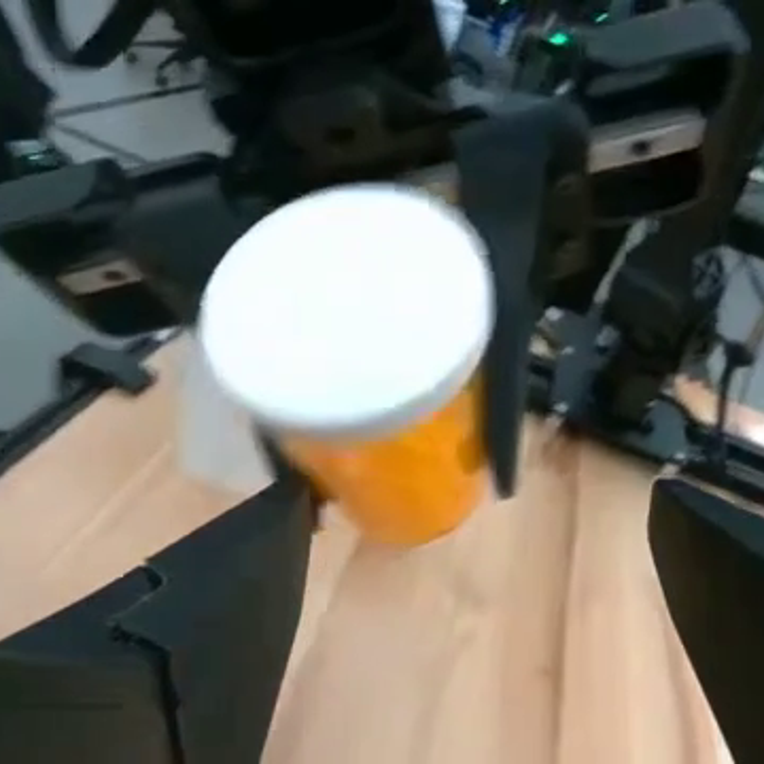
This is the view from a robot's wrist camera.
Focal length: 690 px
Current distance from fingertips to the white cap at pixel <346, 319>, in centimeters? Roughly 3.7 centimeters.
